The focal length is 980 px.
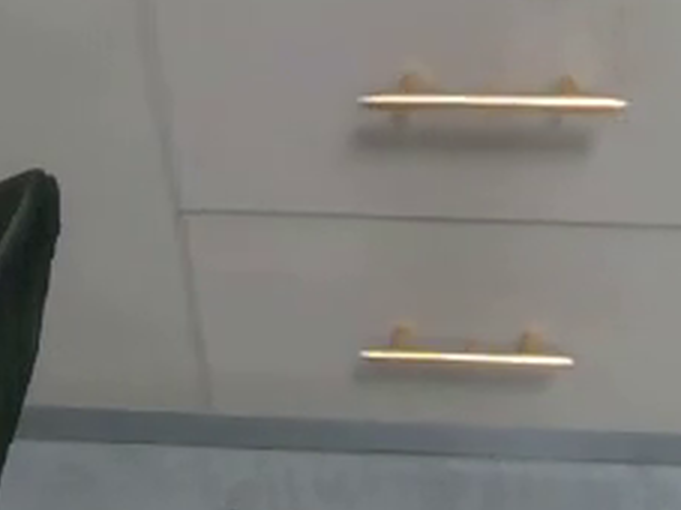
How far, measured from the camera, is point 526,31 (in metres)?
0.588

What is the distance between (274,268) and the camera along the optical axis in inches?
29.44

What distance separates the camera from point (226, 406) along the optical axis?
2.908 ft

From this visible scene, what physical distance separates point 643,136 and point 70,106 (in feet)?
1.248

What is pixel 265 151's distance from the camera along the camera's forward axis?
0.666m

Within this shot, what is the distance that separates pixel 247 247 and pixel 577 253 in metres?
0.245

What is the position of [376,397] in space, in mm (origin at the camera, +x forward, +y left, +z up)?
(859, -31, -124)

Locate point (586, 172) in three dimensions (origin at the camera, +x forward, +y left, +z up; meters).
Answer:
(0.662, -0.168, 0.057)

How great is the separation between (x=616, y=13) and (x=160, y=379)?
1.651 feet

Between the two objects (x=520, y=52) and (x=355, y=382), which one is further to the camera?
(x=355, y=382)

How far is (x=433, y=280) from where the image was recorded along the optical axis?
2.437 ft

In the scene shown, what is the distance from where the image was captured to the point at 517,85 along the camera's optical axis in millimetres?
615

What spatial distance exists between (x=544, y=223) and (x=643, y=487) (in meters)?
0.263

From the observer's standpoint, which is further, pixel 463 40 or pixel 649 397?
pixel 649 397

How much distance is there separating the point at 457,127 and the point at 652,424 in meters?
0.373

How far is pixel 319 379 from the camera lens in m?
0.848

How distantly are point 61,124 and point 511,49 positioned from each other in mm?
304

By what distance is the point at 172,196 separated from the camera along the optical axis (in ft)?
2.304

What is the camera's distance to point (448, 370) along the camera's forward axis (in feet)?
2.715

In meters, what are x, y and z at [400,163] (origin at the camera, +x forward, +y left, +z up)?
(0.665, -0.041, 0.063)
